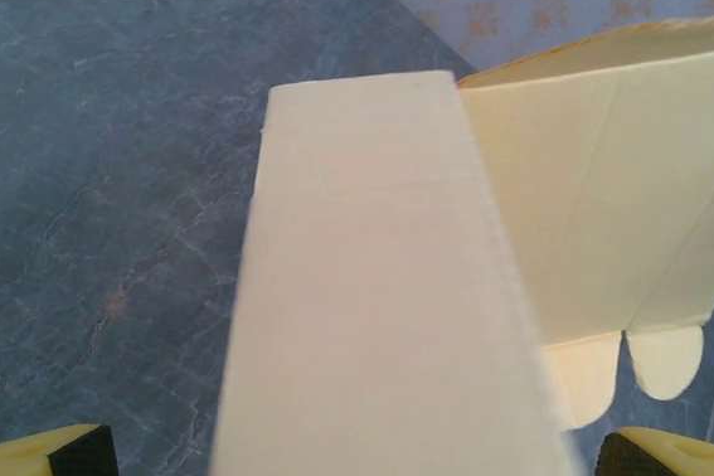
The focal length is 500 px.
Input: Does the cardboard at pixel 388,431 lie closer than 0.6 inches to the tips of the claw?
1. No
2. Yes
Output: 1.
